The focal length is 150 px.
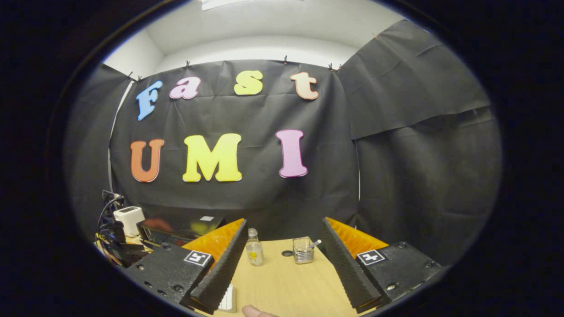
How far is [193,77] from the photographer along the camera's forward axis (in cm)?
75.7

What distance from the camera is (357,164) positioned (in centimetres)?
86.5

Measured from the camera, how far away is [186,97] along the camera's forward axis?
29.07 inches

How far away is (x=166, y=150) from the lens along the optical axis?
687 mm

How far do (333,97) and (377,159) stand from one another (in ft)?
1.919

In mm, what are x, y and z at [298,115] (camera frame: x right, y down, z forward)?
(103, -304, 879)

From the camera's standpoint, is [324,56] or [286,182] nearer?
[286,182]

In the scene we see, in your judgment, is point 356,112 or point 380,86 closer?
point 380,86

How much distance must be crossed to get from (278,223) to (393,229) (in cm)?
64.6

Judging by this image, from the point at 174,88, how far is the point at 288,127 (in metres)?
0.879

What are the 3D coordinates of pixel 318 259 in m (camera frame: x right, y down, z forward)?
(0.146, 0.457, 0.439)

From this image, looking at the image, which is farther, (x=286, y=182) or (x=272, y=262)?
(x=286, y=182)

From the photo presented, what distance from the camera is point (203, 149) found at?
74.8 cm

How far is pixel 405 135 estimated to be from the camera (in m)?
0.488

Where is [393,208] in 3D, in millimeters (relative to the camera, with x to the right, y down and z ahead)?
(561, 274, 535)

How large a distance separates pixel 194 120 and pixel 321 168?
0.840 metres

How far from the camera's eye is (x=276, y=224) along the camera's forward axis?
2.505ft

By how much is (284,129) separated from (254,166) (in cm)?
29.5

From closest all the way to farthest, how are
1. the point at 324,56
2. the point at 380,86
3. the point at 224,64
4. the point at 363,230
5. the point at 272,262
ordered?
the point at 272,262 < the point at 380,86 < the point at 363,230 < the point at 224,64 < the point at 324,56

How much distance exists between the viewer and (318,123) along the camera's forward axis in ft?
2.869

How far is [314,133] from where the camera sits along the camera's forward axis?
0.863 metres

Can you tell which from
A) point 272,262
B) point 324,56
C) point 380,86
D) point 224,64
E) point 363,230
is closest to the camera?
point 272,262

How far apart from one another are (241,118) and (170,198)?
2.284ft
